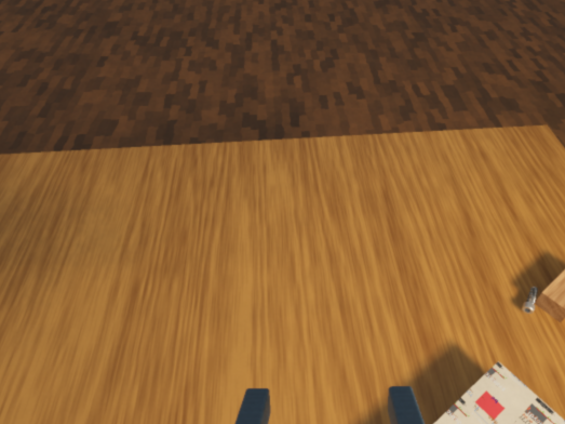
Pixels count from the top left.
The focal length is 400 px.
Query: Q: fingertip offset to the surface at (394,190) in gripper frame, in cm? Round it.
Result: Should be 10 centimetres to the right, 6 centimetres up and 41 centimetres forward.
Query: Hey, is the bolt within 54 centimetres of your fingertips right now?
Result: yes
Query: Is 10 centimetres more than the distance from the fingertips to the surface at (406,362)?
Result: no
